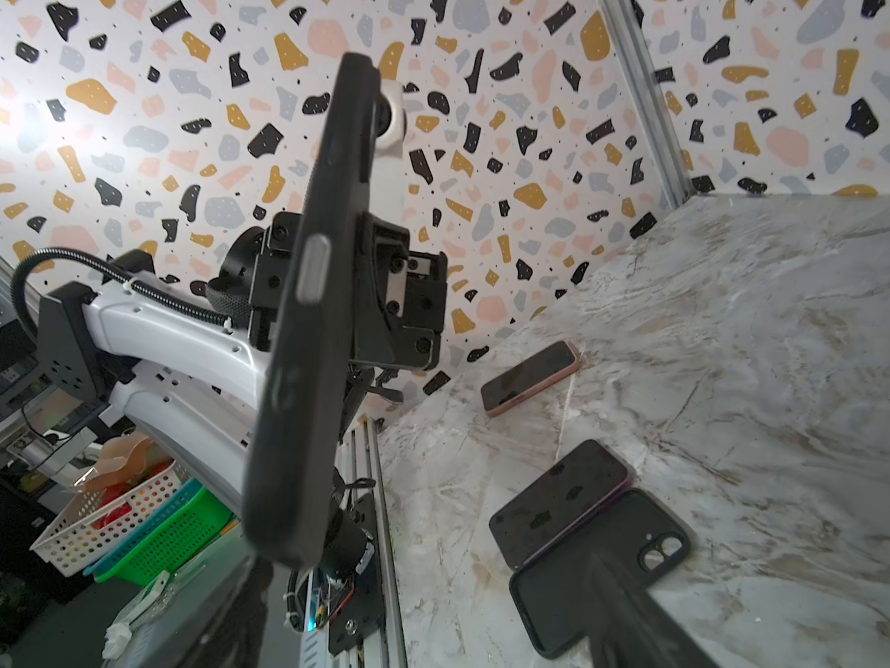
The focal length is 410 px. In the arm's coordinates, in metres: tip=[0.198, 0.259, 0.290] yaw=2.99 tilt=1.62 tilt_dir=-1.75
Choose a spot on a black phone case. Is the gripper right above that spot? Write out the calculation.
Black phone case: at (293, 389)
Where the gripper would land: (422, 573)
Error right in the image ~ 0.003 m
Error up in the image ~ 0.000 m
Image right, in the arm's axes = (cos(yaw), sin(yaw)) = (cos(2.99), sin(2.99)) = (-0.989, 0.151)
Image up, in the arm's axes = (-sin(yaw), cos(yaw)) = (-0.151, -0.989)
Move = error right * image right + error up * image up = 0.003 * (-0.989, 0.151) + 0.000 * (-0.151, -0.989) = (-0.003, 0.000) m
New position = tip + move = (0.198, 0.259) + (-0.003, 0.000) = (0.195, 0.259) m
Distance to move = sqrt((-0.003)**2 + 0.000**2) = 0.003 m
Lined up (within 0.02 m)? 0.003 < 0.02, so yes
